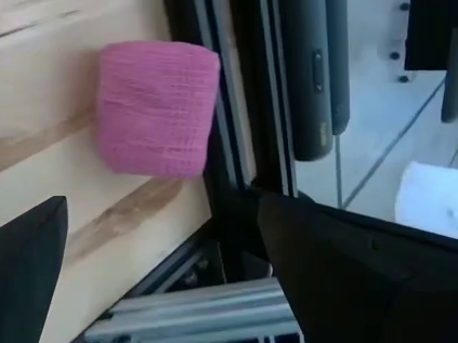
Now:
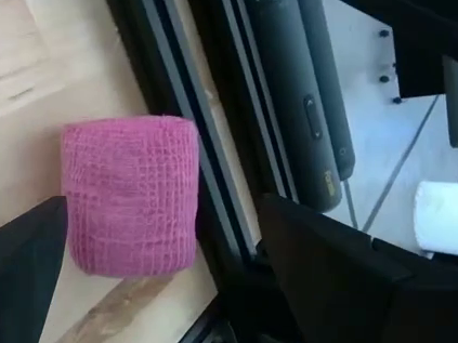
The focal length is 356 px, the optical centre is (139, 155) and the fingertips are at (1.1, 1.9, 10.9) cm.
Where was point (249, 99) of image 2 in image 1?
[263, 45]
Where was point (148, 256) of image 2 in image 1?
[168, 160]
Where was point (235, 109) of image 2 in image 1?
[249, 55]
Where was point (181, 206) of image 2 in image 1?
[199, 122]
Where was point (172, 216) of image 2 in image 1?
[191, 130]
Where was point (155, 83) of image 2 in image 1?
[182, 19]
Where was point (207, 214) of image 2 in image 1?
[213, 144]
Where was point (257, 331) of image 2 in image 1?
[240, 248]
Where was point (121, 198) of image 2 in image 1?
[151, 109]
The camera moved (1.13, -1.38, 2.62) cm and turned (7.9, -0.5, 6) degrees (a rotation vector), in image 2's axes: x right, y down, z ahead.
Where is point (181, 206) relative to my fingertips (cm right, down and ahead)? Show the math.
In image 1: (199, 122)
Lens distortion: small
Corrected for the turn = (199, 122) rotated by (-7.9, 0.5, -6) degrees = (201, 165)
Shift in y = 165 - 206 = -41 px
Pixels from centre = 165 - 155 = 10 px
Depth = (focal length · move down - pixels from centre · move ahead) / shift = (356 · (-1.38) - 10 · 2.62) / (-41) = (-491.28 - 26.2) / (-41) = -517.48 / (-41) = 12.6 cm
Right of the camera = (x - centre x) · depth / focal length = (181 - 139) · 12.6 / 356 = 1.5 cm
Down from the camera = (y - centre y) · depth / focal length = (206 - 155) · 12.6 / 356 = 1.8 cm
From the fingertips = (right, down, depth) - fingertips = (1.5, 1.8, 12.6) - (1.1, 1.9, 10.9) = (0.4, -0.1, 1.7) cm
Would the fingertips close on that exact spot? no
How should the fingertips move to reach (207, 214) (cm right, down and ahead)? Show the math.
In image 1: (213, 144)
Lens distortion: small
Corrected for the turn = (213, 144) rotated by (-7.9, 0.5, -6) degrees = (218, 185)
Shift in y = 185 - 214 = -29 px
Pixels from centre = 185 - 155 = 30 px
Depth = (focal length · move down - pixels from centre · move ahead) / shift = (356 · (-1.38) - 30 · 2.62) / (-29) = (-491.28 - 78.6) / (-29) = -569.88 / (-29) = 19.7 cm
Right of the camera = (x - centre x) · depth / focal length = (207 - 139) · 19.7 / 356 = 3.8 cm
Down from the camera = (y - centre y) · depth / focal length = (214 - 155) · 19.7 / 356 = 3.3 cm
From the fingertips = (right, down, depth) - fingertips = (3.8, 3.3, 19.7) - (1.1, 1.9, 10.9) = (2.7, 1.4, 8.8) cm
Would the fingertips close on that exact spot? no
